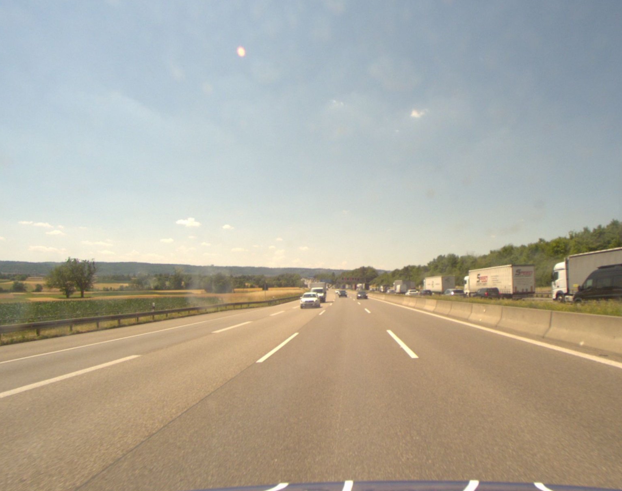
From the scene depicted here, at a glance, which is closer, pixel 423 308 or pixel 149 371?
pixel 149 371

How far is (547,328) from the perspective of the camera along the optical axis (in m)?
9.84

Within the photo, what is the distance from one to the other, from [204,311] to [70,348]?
22.4 metres

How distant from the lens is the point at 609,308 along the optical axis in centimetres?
1018

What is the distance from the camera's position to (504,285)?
40.0m

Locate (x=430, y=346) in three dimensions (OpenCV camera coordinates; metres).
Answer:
(3.46, 2.90, 9.99)

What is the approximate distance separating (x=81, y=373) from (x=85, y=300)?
43.1 m

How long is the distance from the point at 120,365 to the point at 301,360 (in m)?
4.71

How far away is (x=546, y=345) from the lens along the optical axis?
30.1ft

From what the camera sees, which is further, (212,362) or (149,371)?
(212,362)

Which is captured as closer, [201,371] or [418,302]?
[201,371]

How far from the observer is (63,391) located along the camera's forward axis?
7.27 m

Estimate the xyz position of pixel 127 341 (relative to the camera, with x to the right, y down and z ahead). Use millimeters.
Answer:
(-7321, 3969, 15497)

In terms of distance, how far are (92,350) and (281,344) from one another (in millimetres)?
6491

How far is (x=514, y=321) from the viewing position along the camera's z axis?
1196 centimetres

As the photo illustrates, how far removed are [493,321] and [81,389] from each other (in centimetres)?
1333

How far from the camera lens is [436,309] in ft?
75.3

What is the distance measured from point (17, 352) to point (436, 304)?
69.2 feet

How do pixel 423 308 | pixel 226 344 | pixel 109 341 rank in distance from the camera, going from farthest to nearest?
pixel 423 308
pixel 109 341
pixel 226 344

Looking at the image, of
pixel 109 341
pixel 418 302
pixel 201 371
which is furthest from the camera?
pixel 418 302

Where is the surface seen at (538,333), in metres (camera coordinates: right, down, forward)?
(6.85, 2.62, 10.14)

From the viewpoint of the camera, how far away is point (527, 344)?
9.48 meters

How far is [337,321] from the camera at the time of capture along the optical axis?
19.9m
